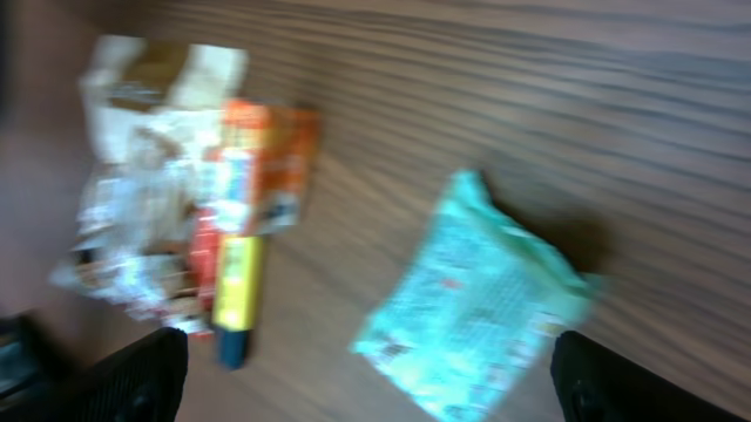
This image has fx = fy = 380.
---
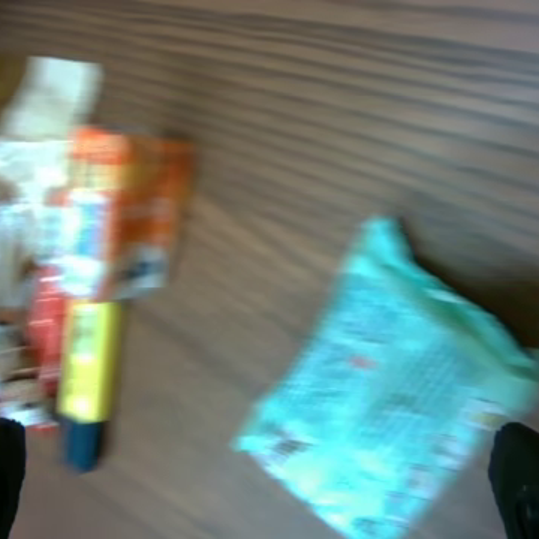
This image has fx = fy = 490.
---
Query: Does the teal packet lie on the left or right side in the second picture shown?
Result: Right.
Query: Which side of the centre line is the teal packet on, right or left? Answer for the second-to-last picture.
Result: Right.
